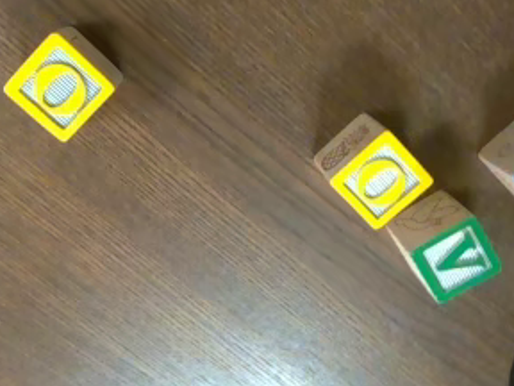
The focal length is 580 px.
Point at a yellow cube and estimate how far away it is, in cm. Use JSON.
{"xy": [382, 179], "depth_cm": 22.5}
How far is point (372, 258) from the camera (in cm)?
26.9
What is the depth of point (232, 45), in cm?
23.9
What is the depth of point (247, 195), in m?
0.259
